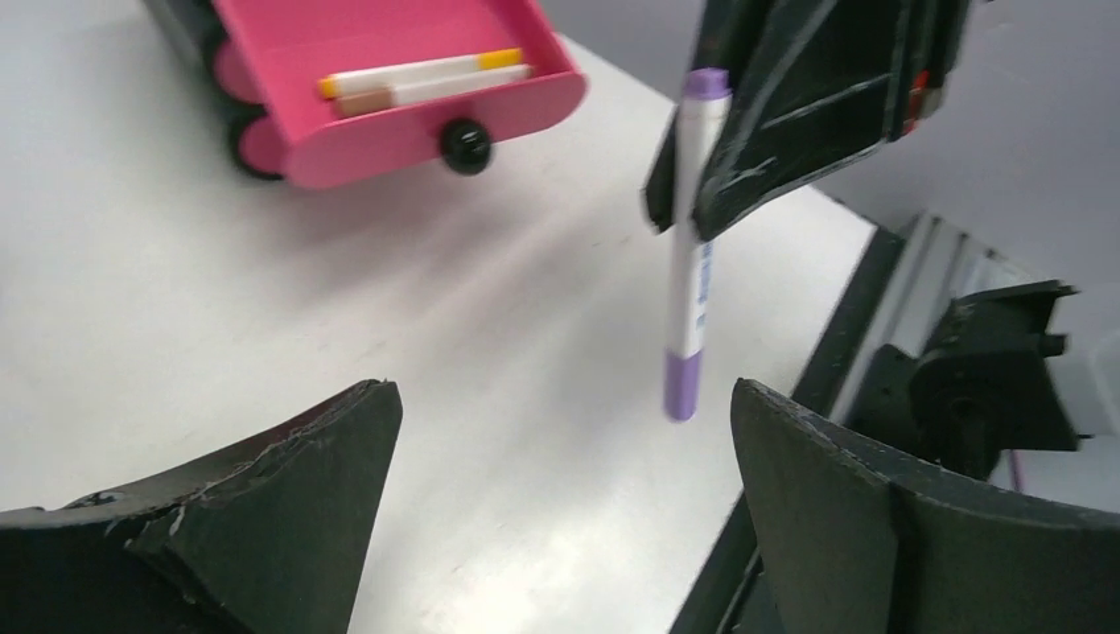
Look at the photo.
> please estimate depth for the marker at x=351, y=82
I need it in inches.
12.0 inches
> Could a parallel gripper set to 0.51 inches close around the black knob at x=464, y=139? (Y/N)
N
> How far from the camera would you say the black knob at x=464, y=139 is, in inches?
11.7 inches
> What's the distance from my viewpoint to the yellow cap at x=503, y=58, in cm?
35.0 centimeters
